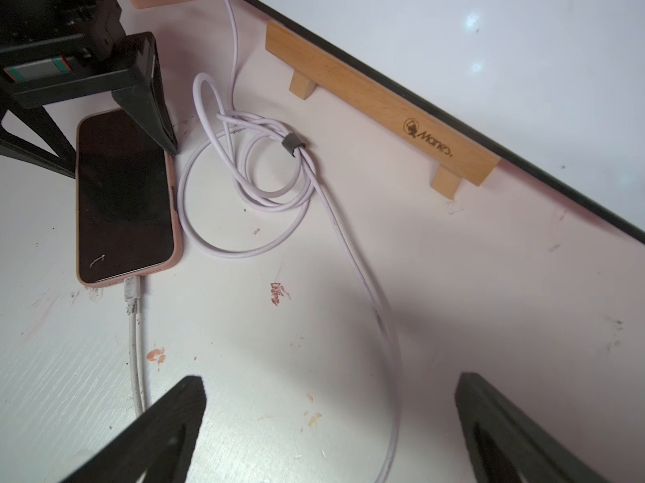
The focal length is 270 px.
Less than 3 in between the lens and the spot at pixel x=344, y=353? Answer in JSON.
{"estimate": false}

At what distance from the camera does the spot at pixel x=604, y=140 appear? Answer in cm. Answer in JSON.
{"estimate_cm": 14.1}

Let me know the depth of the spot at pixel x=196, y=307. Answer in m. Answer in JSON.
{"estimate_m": 0.203}

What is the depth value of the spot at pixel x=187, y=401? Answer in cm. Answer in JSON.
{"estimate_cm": 8.9}

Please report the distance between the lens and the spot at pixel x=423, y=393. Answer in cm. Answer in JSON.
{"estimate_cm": 17.7}

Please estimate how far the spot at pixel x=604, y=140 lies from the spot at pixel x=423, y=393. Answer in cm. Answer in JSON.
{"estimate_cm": 17.0}

